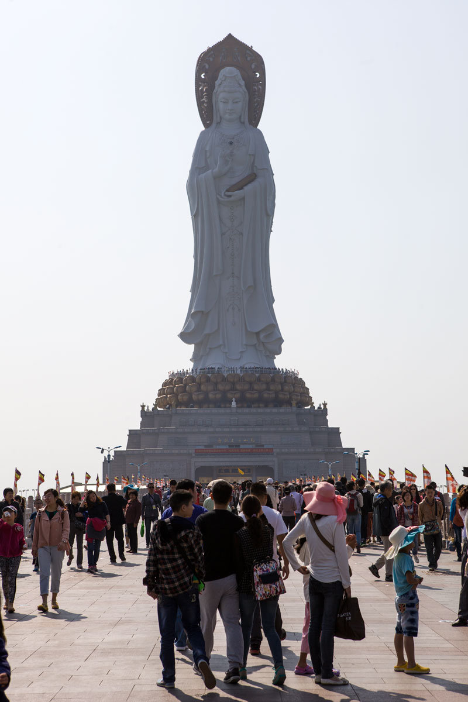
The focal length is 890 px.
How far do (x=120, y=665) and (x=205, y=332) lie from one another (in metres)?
38.2

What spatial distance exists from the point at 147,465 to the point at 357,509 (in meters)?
26.9

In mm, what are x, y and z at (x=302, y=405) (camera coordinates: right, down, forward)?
(3544, 2790, 46094)

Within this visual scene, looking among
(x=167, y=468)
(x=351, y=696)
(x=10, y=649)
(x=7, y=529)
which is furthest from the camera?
(x=167, y=468)

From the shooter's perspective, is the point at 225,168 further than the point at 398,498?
Yes

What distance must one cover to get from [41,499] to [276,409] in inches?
1079

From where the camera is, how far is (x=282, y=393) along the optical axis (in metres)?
44.2

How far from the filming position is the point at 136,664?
259 inches

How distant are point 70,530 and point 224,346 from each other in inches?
1205

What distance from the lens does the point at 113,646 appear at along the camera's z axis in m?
7.25

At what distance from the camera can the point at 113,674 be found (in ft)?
20.5

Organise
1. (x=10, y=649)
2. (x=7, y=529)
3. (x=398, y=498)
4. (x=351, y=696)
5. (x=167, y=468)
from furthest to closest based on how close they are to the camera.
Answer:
(x=167, y=468), (x=398, y=498), (x=7, y=529), (x=10, y=649), (x=351, y=696)

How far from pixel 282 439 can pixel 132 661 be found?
115 ft

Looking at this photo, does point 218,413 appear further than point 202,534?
Yes

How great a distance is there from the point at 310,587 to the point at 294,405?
3825 cm

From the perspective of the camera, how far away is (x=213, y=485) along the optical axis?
641 cm

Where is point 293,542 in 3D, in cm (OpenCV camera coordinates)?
(43, 139, 647)

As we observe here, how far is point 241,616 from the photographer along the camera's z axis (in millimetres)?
6328

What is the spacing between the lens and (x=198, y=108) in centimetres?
4703

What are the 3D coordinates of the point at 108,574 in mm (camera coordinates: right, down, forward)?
(-1759, 3136, 12531)

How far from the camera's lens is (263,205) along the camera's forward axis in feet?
146

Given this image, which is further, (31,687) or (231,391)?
(231,391)

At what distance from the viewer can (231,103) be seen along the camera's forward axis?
44.7 meters
